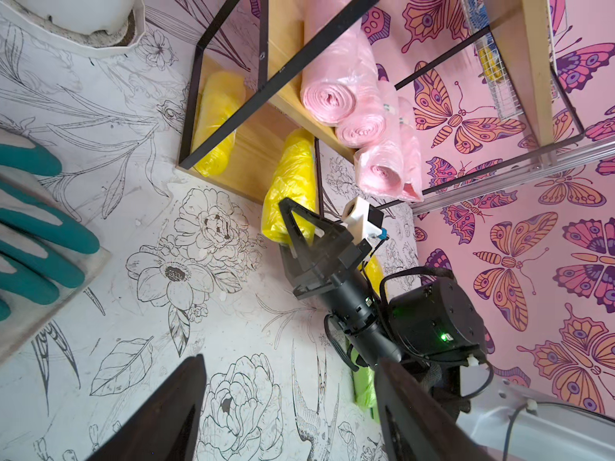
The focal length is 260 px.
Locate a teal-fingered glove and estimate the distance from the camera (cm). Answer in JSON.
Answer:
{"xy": [15, 239], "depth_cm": 17.3}

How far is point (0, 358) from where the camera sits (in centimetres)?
17.4

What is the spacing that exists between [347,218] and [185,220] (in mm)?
207

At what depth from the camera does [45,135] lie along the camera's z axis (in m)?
0.226

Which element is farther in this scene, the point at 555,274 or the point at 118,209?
the point at 555,274

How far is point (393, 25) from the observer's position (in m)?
0.558

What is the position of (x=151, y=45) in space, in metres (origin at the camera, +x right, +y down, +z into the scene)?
(-0.211, -0.234, 0.333)

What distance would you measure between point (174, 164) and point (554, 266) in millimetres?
947

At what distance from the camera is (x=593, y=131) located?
743mm

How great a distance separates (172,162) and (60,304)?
0.182m

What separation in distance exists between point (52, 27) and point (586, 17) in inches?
34.74

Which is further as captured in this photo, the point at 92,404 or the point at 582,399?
the point at 582,399

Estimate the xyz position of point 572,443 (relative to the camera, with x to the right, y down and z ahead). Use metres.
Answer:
(0.230, 0.173, 0.243)

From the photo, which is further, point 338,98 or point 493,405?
point 493,405

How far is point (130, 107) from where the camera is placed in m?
0.293

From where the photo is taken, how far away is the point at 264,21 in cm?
24.4

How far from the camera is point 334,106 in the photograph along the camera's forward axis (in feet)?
0.826

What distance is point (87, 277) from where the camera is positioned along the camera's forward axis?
22.1 centimetres
